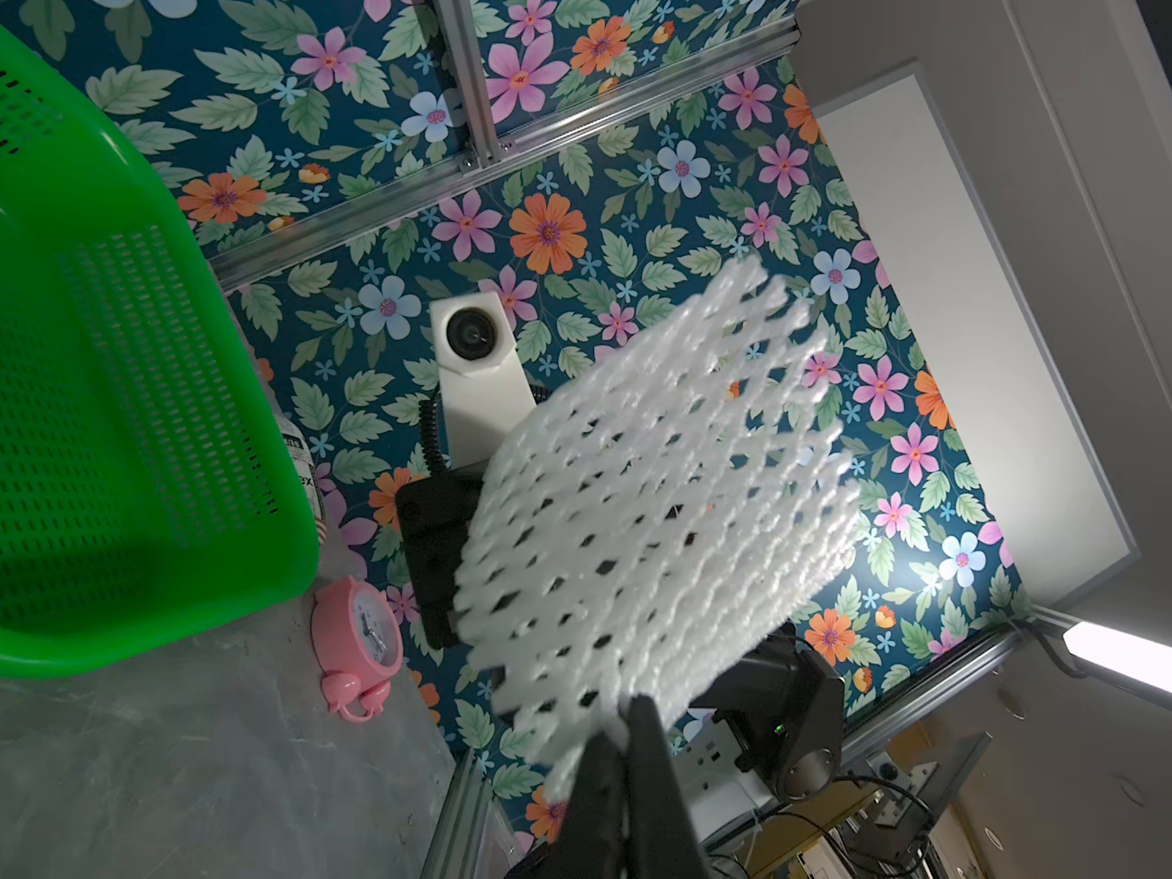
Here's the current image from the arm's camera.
[request] With the gripper opened to 8.9 inches, will the pink alarm clock at (358, 639) fit between the fingers?
[reply] Yes.
[request] Give the depth of the pink alarm clock at (358, 639) relative to the camera. I need it in inches. Digits only.
[reply] 20.7
